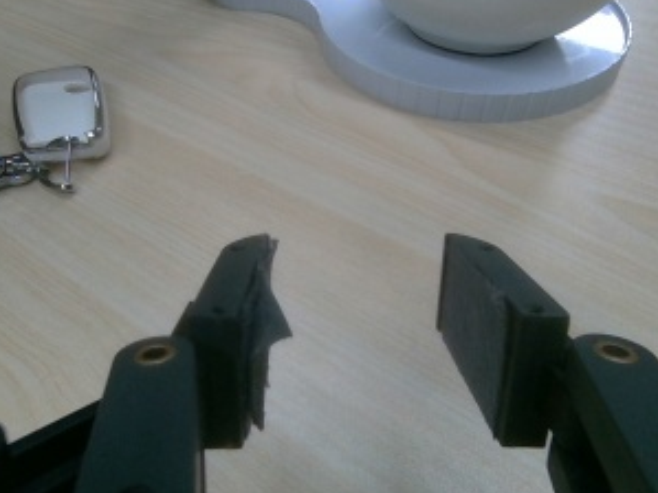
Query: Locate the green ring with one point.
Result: I can't answer that: there isn't a green ring in the photo.
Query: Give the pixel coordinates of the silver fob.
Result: (x=60, y=108)
